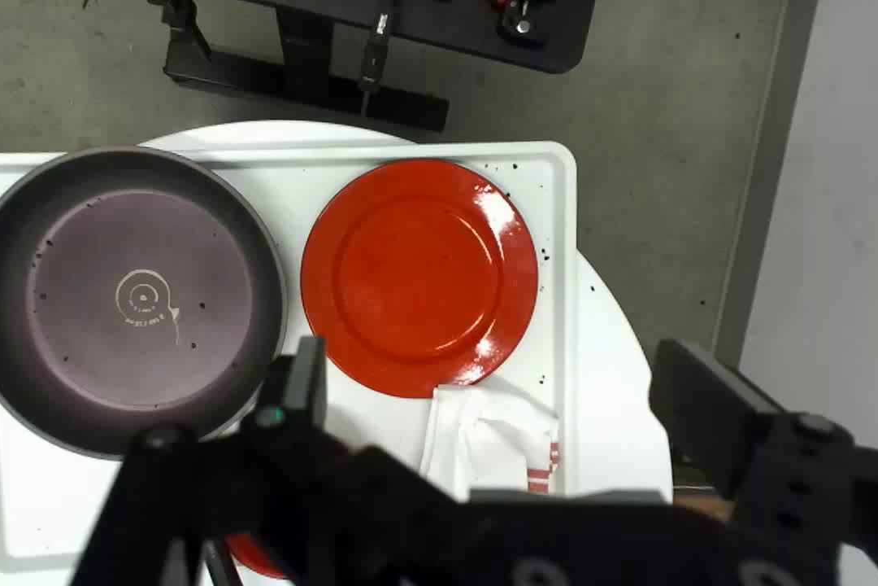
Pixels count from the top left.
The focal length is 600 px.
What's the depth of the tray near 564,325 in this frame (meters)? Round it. 0.67 m
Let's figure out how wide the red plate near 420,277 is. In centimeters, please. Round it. 25 cm
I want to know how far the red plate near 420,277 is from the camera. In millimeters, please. 649 mm
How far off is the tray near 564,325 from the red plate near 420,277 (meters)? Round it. 0.17 m
